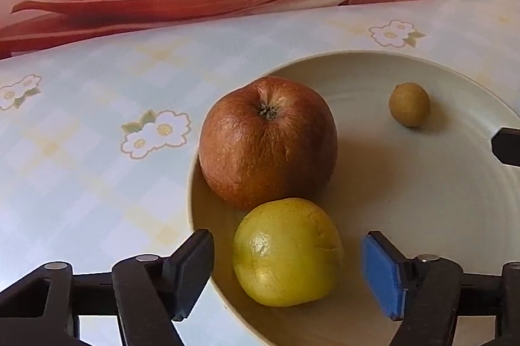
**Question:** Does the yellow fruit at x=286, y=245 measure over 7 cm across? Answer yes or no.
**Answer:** No

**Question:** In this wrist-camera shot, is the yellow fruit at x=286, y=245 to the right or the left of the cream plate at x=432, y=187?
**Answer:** Left

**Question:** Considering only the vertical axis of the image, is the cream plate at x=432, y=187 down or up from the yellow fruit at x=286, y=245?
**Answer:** Up

